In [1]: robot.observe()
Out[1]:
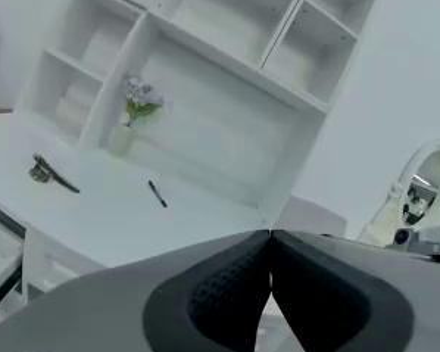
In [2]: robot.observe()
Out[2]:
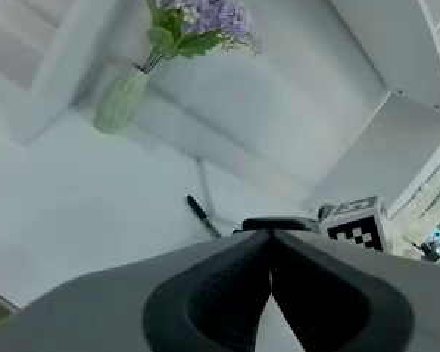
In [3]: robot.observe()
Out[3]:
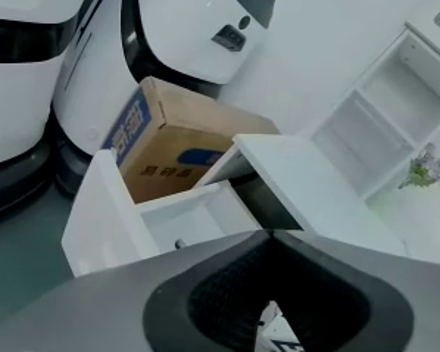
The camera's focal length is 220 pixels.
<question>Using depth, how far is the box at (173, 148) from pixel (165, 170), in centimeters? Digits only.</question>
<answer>8.9</answer>
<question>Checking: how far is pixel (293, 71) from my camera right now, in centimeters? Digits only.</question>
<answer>89.7</answer>
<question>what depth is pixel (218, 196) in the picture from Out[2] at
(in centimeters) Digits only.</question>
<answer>46.2</answer>
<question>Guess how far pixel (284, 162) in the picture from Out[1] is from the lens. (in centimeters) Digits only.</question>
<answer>91.1</answer>
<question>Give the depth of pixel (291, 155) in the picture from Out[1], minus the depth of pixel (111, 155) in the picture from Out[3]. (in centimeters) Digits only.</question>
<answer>64.9</answer>
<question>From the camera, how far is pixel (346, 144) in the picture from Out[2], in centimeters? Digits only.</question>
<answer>64.9</answer>
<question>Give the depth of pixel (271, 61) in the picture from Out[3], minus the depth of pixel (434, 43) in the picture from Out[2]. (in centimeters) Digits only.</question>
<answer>71.6</answer>
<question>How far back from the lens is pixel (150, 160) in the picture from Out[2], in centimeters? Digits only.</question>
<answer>42.3</answer>
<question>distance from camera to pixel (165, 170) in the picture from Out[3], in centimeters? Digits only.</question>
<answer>58.5</answer>
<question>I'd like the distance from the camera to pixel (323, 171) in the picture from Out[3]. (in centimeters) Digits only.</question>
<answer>61.2</answer>
